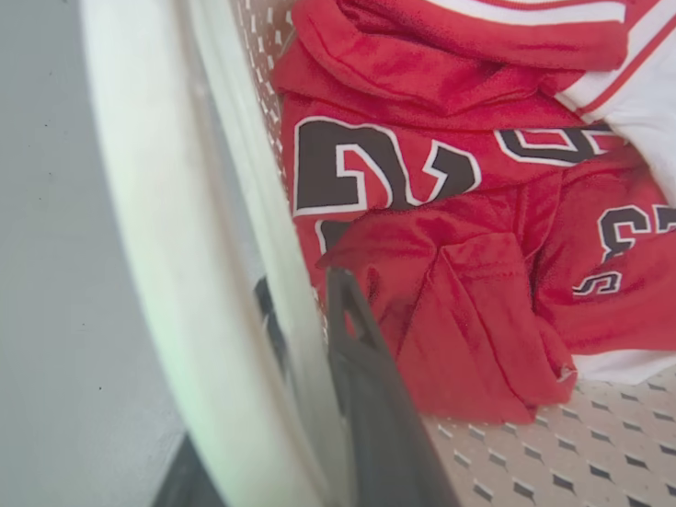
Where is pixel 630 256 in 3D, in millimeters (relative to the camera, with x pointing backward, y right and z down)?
(-218, 138, 1)

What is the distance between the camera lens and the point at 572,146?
21.7cm

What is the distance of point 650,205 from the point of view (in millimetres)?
212

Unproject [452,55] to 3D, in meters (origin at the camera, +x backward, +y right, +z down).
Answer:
(-0.214, 0.053, -0.093)

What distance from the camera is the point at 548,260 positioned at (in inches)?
8.91

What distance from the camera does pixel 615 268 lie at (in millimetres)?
219

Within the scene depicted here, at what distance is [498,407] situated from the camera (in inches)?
8.24

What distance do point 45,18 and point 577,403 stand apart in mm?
528

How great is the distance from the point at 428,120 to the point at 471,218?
2.09 inches

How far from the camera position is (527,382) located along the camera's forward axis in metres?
0.21

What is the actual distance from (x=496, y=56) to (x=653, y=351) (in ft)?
0.53

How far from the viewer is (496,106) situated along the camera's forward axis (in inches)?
8.63

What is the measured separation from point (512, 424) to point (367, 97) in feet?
0.55

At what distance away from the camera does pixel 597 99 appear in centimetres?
20.9

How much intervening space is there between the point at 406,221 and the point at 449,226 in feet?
0.07

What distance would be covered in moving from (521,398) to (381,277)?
3.32 inches

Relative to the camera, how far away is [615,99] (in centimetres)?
20.9

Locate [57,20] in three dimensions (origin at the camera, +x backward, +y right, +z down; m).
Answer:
(-0.412, -0.267, -0.222)
